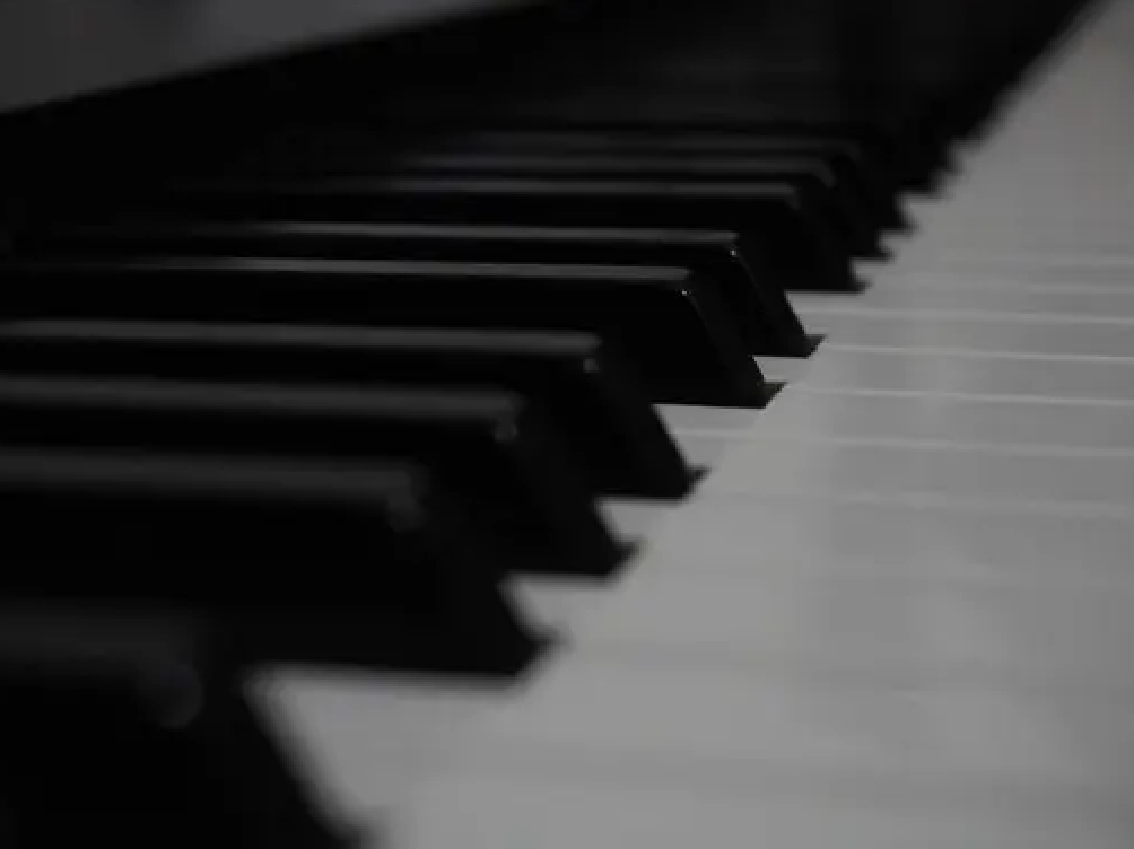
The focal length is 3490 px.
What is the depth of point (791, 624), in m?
0.30
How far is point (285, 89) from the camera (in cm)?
47.7
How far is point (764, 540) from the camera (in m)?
0.32
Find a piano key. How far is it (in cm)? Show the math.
Location: (477, 242)
Edges: (37, 235), (775, 283)
Size in the image = √((775 - 37)² + (283 - 235)²) = 740 px
Real size ≈ 8.3 cm
Distance from the camera = focal length × real size / size in the image = 3490 × 8.3 / 740 = 39.1 cm
